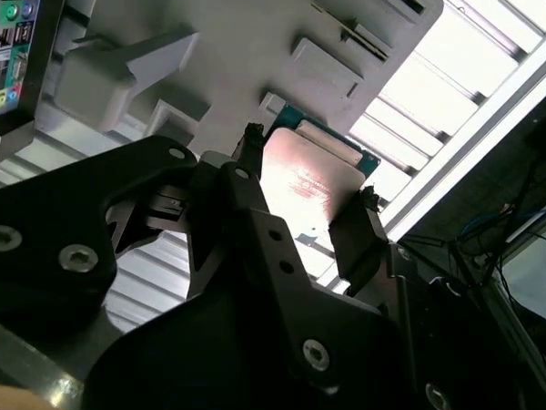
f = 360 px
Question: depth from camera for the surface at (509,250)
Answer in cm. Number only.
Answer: 119

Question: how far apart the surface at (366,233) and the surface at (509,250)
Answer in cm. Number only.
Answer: 131

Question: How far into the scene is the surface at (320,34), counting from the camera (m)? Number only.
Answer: 0.27

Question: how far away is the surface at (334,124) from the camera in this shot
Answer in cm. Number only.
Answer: 30

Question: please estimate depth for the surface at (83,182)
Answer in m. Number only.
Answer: 0.08

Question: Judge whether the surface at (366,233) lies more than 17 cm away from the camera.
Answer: no

